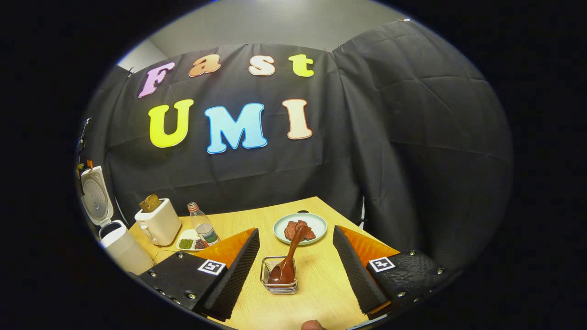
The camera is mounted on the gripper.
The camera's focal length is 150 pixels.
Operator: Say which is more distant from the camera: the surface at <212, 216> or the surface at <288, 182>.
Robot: the surface at <288, 182>
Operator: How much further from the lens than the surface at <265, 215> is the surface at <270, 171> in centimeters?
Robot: approx. 19.9 cm
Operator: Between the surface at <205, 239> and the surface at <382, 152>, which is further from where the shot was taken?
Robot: the surface at <382, 152>
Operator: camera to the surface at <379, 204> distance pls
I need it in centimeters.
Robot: approx. 73.7 cm
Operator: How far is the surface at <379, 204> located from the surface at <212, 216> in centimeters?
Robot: approx. 94.6 cm
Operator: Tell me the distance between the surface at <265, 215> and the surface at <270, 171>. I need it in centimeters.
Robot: approx. 31.0 cm
